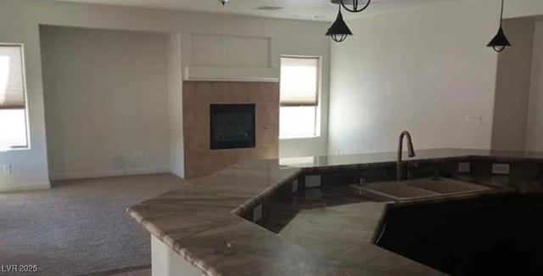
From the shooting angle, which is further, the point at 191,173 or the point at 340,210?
the point at 191,173

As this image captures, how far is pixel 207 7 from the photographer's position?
21.6 feet

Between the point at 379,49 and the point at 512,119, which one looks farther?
the point at 379,49

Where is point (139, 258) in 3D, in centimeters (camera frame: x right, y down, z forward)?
(-119, 108, 399)

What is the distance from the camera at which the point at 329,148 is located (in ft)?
27.8

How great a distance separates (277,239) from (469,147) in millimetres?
4975

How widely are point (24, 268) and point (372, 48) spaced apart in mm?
5818

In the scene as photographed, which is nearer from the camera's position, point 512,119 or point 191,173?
point 512,119

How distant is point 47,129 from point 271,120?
12.0 ft

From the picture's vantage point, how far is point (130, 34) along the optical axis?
7480mm

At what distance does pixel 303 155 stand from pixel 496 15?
4019 millimetres

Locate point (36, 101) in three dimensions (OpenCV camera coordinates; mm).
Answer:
(-3370, -524, 6371)

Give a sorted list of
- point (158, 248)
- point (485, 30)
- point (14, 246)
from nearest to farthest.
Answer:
1. point (158, 248)
2. point (14, 246)
3. point (485, 30)

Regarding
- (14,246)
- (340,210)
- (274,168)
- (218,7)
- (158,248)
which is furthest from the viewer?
(218,7)

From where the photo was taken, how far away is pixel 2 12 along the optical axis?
19.9 feet

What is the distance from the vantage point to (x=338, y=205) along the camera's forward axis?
2592mm

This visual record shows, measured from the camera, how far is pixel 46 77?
7.00 m

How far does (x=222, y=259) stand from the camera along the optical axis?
1.43 m

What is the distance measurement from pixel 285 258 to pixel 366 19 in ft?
21.8

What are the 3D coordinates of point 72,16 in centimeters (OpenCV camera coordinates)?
(-287, -175, 641)

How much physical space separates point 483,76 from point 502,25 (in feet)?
2.12

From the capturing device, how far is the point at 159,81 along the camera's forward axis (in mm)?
7785

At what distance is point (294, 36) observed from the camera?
7.91m
